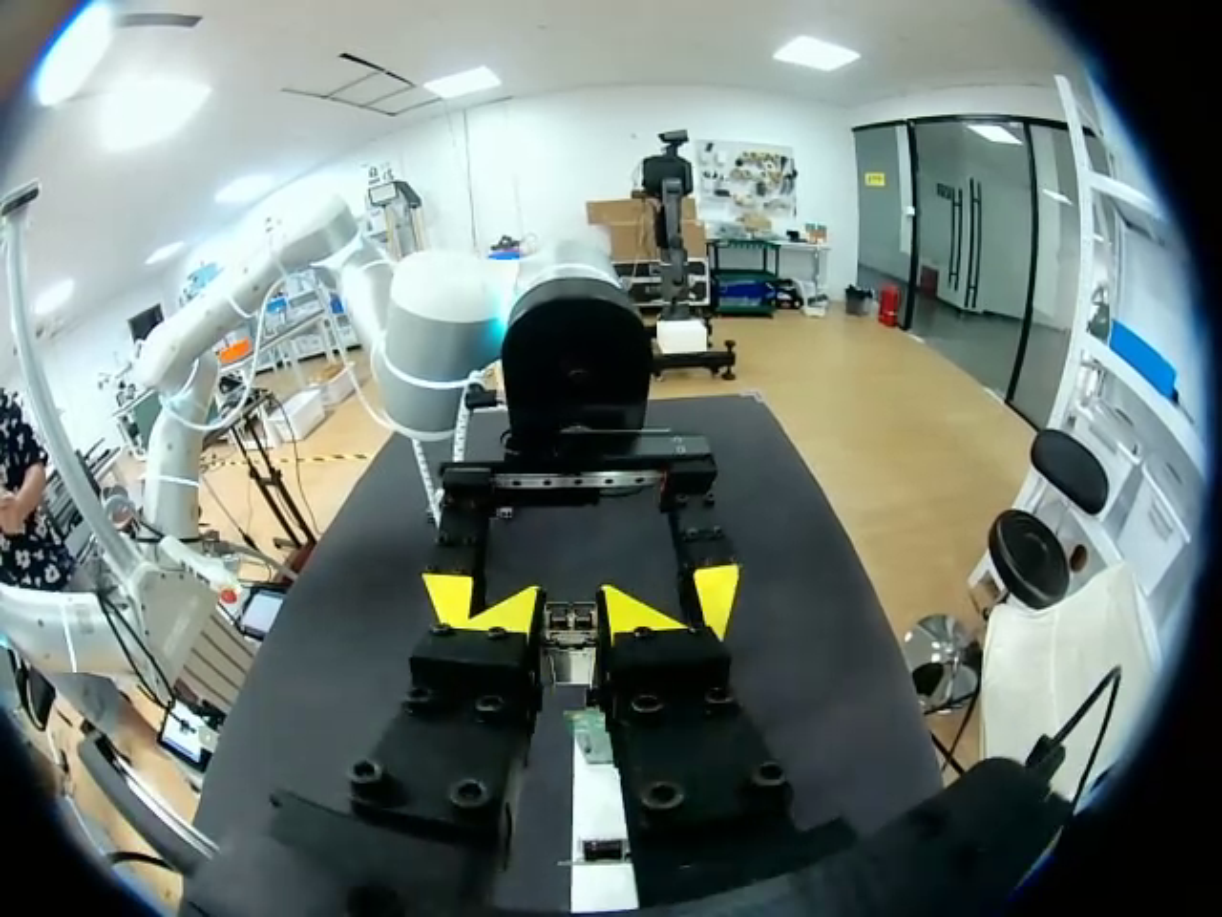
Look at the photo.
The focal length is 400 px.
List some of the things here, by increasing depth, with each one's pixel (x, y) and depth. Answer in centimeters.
white box: [678, 335]; 225.0 cm
white box: [304, 411]; 252.5 cm
cardboard box: [623, 211]; 287.0 cm
white box: [340, 386]; 291.9 cm
cardboard box: [629, 243]; 299.9 cm
red trash bin: [888, 297]; 301.5 cm
white pegboard: [734, 180]; 311.0 cm

